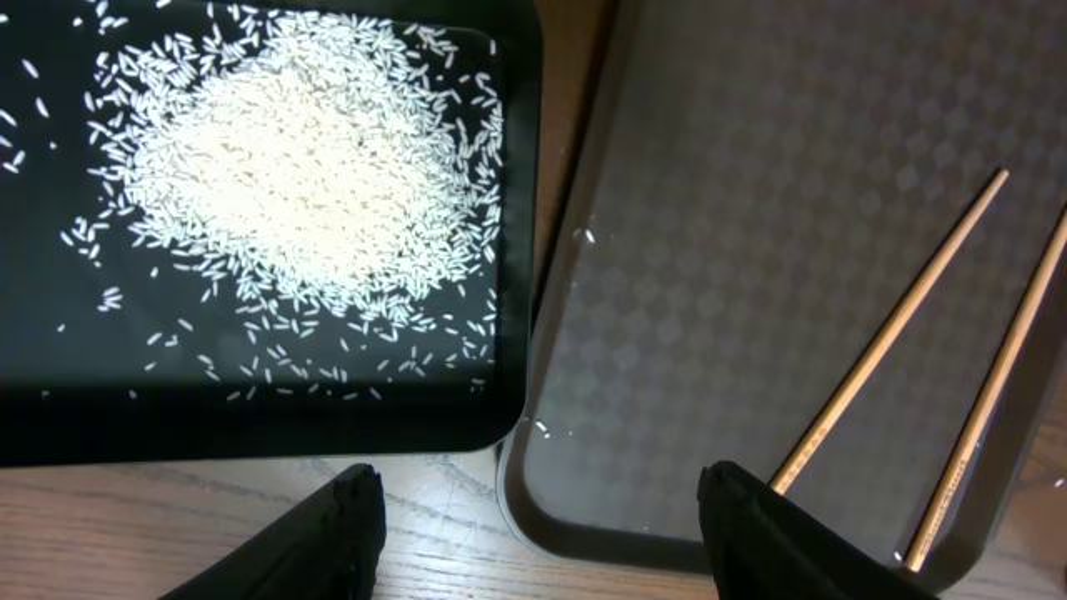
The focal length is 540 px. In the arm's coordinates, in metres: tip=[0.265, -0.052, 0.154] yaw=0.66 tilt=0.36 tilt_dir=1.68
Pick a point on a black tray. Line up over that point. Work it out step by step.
Black tray: pixel (84, 424)
Where the gripper would land: (467, 323)
Gap right in the image: about -0.160 m
Gap up in the image: about -0.038 m
Image right, in the arm's axes = (cos(yaw), sin(yaw)) = (cos(0.66), sin(0.66)) = (0.790, 0.613)
Image up, in the arm's axes = (-sin(yaw), cos(yaw)) = (-0.613, 0.790)
Move = gap right * image right + gap up * image up = -0.160 * (0.790, 0.613) + (-0.038) * (-0.613, 0.790) = (-0.103, -0.128) m
New position = tip + move = (0.265, -0.052) + (-0.103, -0.128) = (0.162, -0.180) m
Length of the move = sqrt((-0.103)^2 + (-0.128)^2) = 0.164 m
Lined up already (within 0.02 m)? 0.164 >= 0.02, so no
